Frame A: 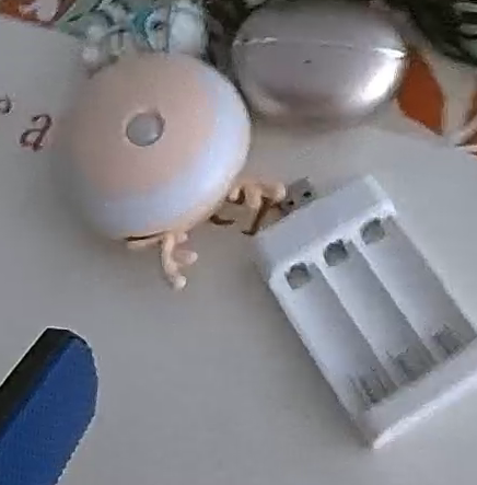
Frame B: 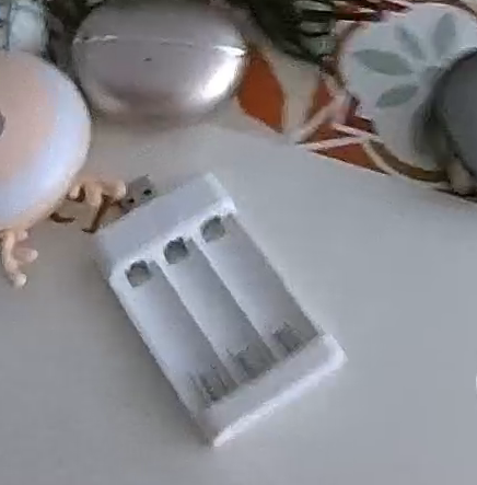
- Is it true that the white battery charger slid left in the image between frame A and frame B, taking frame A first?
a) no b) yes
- b
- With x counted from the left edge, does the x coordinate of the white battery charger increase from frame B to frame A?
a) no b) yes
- b
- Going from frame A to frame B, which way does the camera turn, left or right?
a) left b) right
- b
